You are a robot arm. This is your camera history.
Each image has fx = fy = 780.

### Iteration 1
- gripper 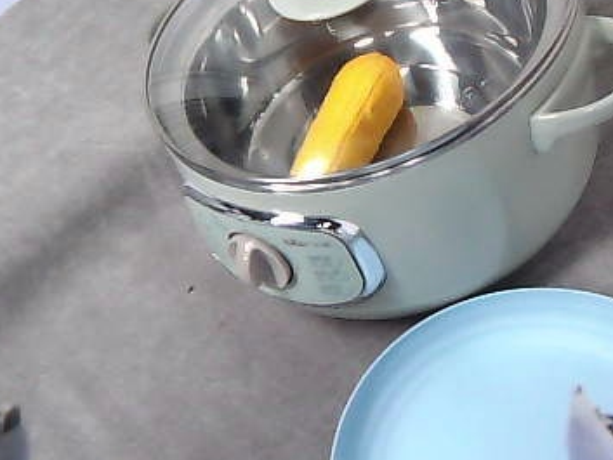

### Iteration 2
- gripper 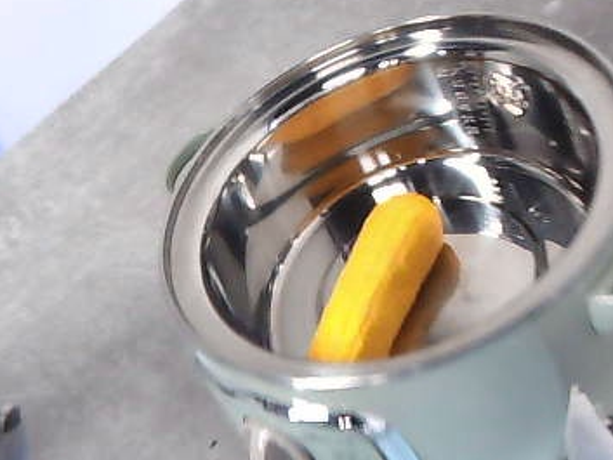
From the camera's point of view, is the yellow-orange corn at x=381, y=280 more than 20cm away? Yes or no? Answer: yes
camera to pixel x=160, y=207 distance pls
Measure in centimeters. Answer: 66.9cm
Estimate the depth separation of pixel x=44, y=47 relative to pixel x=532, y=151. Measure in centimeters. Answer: 101.1cm
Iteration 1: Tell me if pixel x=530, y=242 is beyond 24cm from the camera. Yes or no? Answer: yes
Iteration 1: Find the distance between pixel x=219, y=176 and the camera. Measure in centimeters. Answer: 39.5cm
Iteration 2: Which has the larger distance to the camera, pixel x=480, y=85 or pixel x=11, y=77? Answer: pixel x=11, y=77
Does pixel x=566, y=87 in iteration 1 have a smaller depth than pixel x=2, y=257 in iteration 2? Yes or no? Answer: yes
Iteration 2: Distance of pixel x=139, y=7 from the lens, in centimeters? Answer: 148.6cm
